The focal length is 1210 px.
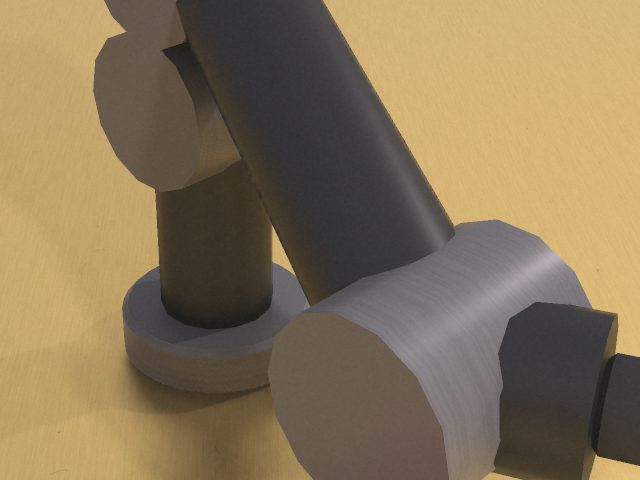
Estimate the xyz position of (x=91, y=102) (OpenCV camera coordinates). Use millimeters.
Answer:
(-222, -133, 1177)

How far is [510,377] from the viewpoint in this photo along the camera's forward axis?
47.2cm

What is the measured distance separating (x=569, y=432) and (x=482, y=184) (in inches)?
23.35

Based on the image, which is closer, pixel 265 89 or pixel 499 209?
pixel 265 89

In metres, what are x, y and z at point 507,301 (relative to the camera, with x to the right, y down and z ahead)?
(0.076, 0.025, 0.489)

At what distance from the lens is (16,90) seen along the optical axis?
1.20 m

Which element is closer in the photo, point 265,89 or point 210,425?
point 265,89

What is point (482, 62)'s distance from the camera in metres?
1.29

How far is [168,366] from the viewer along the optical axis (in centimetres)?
77.4

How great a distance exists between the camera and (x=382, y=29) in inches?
53.82

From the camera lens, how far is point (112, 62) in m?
0.71

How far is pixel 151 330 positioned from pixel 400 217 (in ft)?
1.00

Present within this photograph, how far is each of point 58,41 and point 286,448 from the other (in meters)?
0.72

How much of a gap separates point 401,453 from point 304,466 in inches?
2.52

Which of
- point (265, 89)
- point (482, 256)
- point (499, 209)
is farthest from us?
point (499, 209)

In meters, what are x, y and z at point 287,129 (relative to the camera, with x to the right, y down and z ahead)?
(-0.015, -0.051, 0.561)

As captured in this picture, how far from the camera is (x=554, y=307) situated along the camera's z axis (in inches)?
19.35

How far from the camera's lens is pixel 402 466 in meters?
0.47

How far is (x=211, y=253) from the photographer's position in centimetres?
75.6

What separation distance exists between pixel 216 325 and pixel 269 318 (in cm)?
3.6

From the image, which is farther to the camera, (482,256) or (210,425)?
(210,425)

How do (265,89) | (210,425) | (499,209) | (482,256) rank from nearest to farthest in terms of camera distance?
(482,256) < (265,89) < (210,425) < (499,209)

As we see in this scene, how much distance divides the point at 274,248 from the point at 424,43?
472 millimetres
